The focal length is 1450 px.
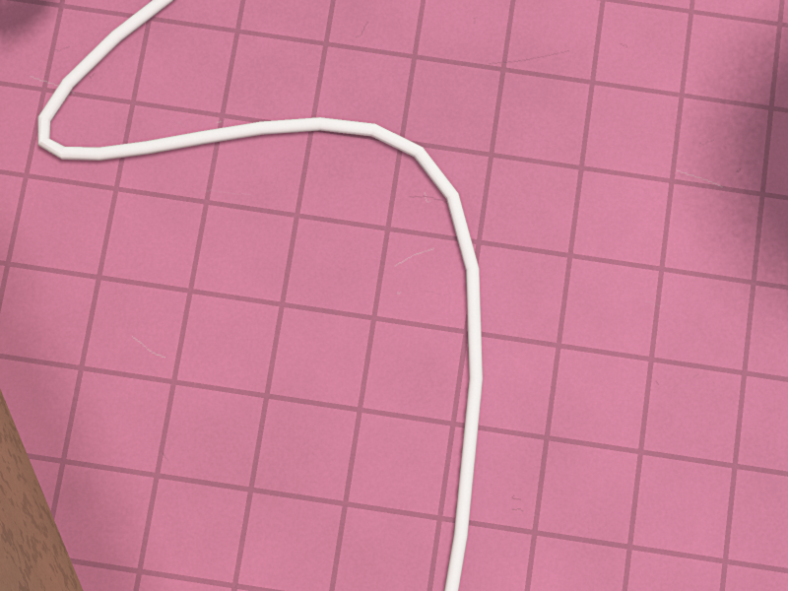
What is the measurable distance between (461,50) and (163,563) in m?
0.139

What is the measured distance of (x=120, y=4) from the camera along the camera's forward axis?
0.349 meters

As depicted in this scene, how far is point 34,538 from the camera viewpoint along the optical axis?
297mm

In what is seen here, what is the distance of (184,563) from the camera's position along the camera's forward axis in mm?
323

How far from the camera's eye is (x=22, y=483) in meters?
0.308

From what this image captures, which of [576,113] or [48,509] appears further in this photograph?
[576,113]

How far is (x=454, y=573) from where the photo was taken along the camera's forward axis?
1.048 ft

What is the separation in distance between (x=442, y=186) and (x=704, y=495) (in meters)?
0.093

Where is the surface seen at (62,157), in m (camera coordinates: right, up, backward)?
(-0.078, 0.032, -0.339)

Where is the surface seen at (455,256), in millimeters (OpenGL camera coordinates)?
(14, 9, -337)

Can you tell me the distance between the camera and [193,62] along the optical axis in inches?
13.63

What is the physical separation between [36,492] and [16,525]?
0.034 meters

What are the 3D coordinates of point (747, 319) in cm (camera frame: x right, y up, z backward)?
(8.2, -0.6, -33.5)

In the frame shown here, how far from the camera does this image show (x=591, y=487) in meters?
0.327

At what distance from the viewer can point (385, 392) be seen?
33.1cm

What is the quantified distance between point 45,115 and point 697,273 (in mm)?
157

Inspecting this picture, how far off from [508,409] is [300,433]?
4.8 cm

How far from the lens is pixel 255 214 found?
13.34 inches

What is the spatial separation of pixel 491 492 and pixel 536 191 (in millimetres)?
71
